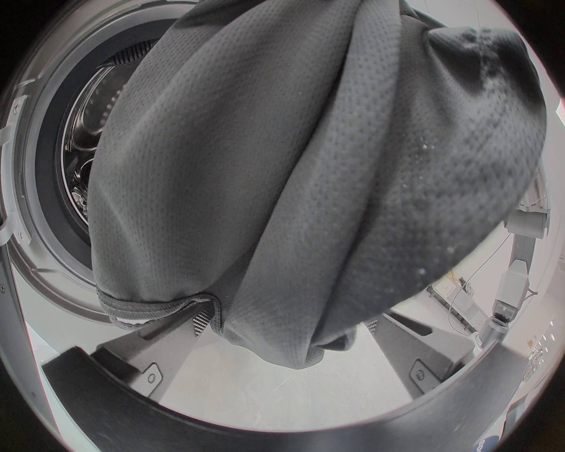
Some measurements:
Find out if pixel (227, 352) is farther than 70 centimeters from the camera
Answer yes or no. no
